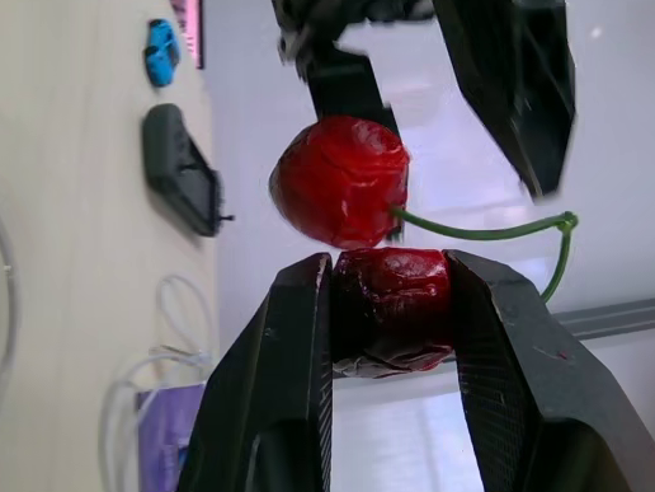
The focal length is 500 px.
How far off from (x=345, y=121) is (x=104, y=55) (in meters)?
0.409

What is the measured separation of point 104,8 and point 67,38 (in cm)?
9.8

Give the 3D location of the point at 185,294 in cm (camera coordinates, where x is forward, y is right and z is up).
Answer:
(55.2, -15.6, -5.2)

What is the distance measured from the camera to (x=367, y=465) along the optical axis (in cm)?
71.4

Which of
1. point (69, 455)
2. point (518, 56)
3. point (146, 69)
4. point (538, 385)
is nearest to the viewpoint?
point (538, 385)

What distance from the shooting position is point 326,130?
0.099 metres

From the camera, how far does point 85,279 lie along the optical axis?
34.1cm

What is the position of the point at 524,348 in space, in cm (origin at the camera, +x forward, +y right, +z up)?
(6.5, 2.6, -1.3)

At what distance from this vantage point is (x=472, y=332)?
0.266 feet

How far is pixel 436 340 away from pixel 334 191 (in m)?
0.034

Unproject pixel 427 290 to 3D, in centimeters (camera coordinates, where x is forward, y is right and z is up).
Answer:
(8.9, 1.8, -0.8)

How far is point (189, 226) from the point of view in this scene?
0.614 metres

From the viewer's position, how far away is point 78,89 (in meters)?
0.372

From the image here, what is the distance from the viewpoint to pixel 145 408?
0.385 meters

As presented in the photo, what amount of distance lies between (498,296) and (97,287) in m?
0.339

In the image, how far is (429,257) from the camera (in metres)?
0.094

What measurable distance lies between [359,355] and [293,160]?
40 millimetres

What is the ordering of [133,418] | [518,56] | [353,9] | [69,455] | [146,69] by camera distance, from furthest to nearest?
[146,69]
[133,418]
[69,455]
[353,9]
[518,56]

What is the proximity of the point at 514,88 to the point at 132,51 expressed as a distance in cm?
49.9

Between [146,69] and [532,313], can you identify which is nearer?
[532,313]

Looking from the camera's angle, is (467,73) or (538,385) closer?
(538,385)

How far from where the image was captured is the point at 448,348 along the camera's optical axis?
3.70 inches

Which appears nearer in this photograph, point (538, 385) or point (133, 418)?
point (538, 385)
